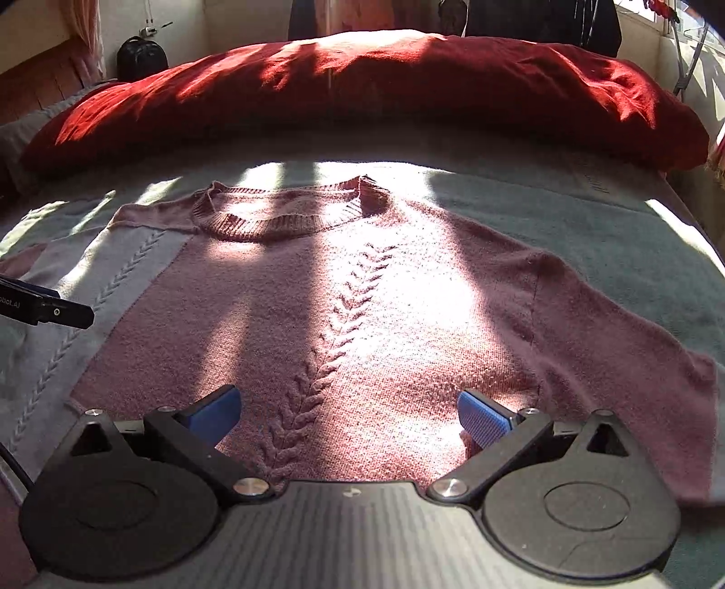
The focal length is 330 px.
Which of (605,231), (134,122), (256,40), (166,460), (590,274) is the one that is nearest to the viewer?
(166,460)

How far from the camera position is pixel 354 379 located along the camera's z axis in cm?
17.7

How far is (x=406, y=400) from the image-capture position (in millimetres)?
166

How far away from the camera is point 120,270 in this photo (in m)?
0.282

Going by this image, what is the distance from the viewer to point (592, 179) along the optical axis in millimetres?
341

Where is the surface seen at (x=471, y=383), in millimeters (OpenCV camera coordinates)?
(61, 36, 162)

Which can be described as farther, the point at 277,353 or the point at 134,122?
the point at 134,122

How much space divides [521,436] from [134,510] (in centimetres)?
8.8

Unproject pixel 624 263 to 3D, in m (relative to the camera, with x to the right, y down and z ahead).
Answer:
(0.254, -0.045, 0.235)

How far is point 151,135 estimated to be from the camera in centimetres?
52.9

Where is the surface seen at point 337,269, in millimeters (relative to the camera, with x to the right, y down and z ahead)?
(-10, -30, 237)

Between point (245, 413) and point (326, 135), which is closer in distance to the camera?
point (245, 413)

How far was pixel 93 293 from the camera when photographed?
26.1 cm

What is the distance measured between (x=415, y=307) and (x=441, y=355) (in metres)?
0.040

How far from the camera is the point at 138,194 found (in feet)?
1.425

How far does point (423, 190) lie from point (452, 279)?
13.5cm

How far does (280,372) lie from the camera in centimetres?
18.4

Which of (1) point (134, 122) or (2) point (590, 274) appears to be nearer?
(2) point (590, 274)

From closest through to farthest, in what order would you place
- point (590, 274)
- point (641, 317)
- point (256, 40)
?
point (641, 317) → point (590, 274) → point (256, 40)

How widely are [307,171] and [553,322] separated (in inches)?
12.17

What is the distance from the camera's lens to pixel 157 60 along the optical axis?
1.242 metres

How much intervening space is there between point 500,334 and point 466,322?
22 millimetres

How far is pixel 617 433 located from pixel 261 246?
267mm
